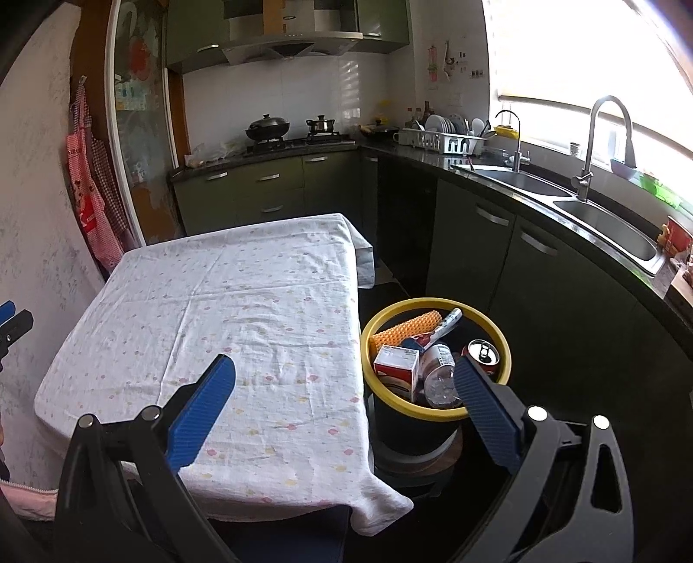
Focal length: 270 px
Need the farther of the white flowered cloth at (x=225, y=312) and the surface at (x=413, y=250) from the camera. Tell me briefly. The surface at (x=413, y=250) is farther.
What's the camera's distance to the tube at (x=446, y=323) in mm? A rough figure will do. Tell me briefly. The depth is 405 millimeters.
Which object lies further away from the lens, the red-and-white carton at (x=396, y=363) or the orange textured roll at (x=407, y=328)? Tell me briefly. Probably the orange textured roll.
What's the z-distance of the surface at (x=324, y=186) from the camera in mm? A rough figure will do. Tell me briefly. 1662 millimeters.
